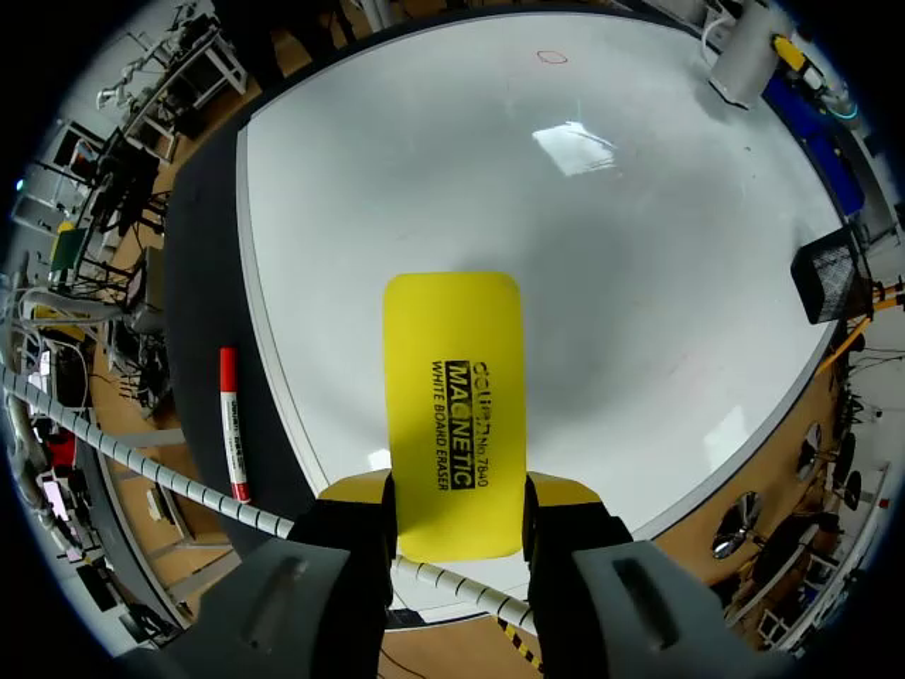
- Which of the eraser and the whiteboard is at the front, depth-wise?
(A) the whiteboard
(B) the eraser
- B
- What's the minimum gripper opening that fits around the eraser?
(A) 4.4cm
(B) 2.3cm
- A
